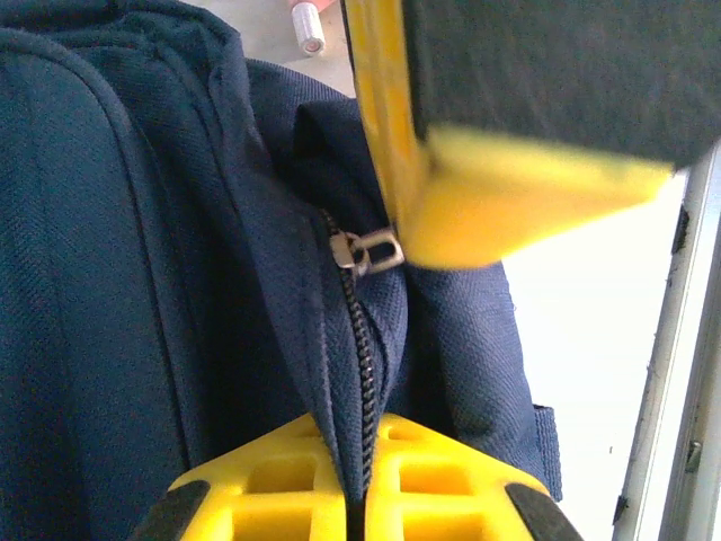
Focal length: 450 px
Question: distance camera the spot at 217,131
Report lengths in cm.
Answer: 10.3 centimetres

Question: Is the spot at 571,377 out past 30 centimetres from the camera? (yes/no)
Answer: no

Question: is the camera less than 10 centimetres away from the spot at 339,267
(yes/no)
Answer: yes

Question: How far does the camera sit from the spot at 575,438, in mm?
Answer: 153 millimetres

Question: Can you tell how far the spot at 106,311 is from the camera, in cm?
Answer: 10.6 centimetres

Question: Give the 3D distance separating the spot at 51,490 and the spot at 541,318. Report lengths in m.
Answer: 0.155 metres

